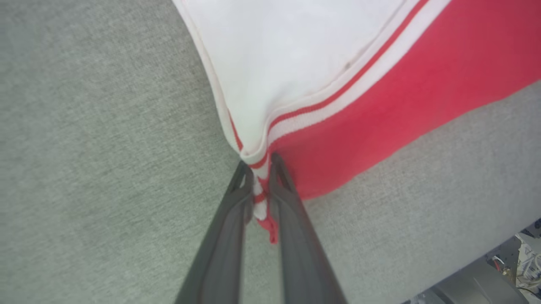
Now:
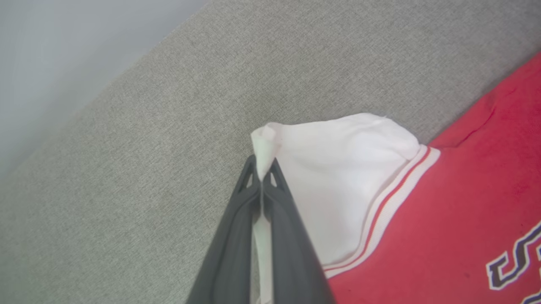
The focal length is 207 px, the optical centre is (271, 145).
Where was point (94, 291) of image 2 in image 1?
out of view
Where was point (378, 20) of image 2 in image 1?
out of view
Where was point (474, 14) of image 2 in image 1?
out of view
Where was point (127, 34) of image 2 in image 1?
out of view
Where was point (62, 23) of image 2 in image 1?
out of view
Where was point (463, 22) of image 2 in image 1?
out of view
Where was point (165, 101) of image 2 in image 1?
out of view
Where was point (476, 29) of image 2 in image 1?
out of view
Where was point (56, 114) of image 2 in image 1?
out of view
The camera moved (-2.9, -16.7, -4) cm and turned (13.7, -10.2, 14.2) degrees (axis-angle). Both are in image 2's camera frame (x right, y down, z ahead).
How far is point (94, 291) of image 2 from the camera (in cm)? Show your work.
Match in image 1: out of view, so can't triangulate
Depth by eye ≈ 17.2 cm
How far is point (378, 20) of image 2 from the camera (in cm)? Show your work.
Match in image 1: out of view, so can't triangulate
Depth by eye ≈ 17.9 cm
